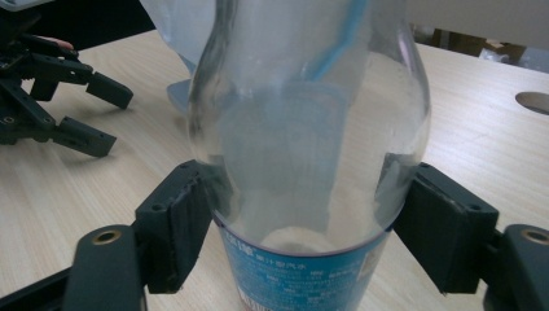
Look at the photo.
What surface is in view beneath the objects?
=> A light wood-grain tabletop
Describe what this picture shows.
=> A clear bottle with a blue label is held between black gripper fingers over a pale table, with another black gripper visible at the left.
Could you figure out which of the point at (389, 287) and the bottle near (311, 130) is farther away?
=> point at (389, 287)
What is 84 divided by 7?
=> 12
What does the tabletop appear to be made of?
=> It seems to be made of pale wood or a wood-look laminate.
